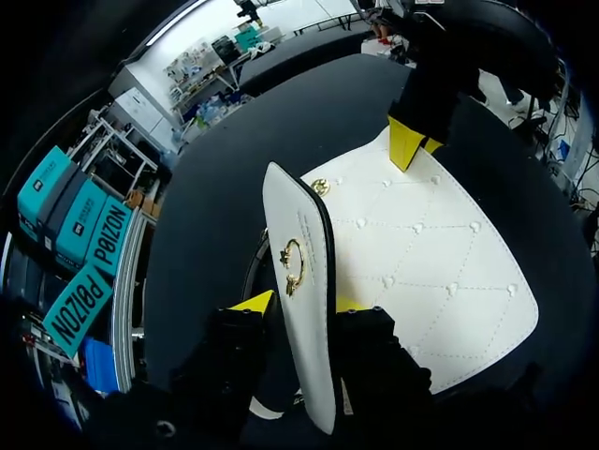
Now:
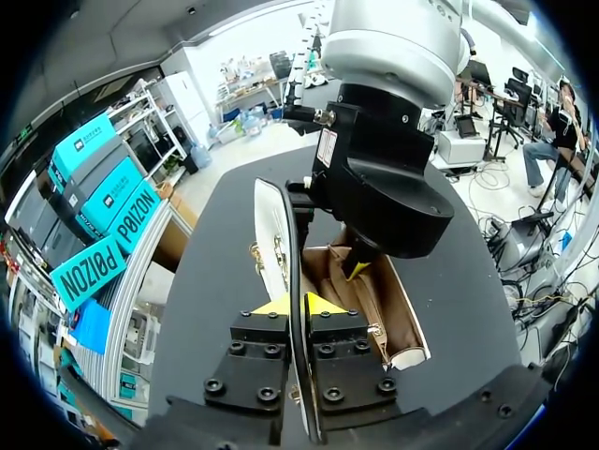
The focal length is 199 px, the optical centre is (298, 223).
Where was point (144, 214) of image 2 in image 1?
[118, 230]
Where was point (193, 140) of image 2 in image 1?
[159, 149]
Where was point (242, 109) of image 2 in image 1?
[200, 103]
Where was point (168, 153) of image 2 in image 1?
[138, 170]
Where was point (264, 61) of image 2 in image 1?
[208, 52]
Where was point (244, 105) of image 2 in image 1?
[201, 100]
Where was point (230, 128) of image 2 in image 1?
[193, 126]
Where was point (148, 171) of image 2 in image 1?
[124, 194]
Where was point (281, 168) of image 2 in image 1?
[238, 124]
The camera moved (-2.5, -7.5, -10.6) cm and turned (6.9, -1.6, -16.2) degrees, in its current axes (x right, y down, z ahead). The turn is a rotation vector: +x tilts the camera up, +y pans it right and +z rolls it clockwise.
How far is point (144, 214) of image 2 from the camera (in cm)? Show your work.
In image 1: (118, 230)
Lens distortion: too large to triangulate
Depth by eye ≈ 72.2 cm
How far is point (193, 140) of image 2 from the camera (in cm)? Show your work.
In image 1: (159, 149)
Lens distortion: too large to triangulate
Depth by eye ≈ 317.4 cm
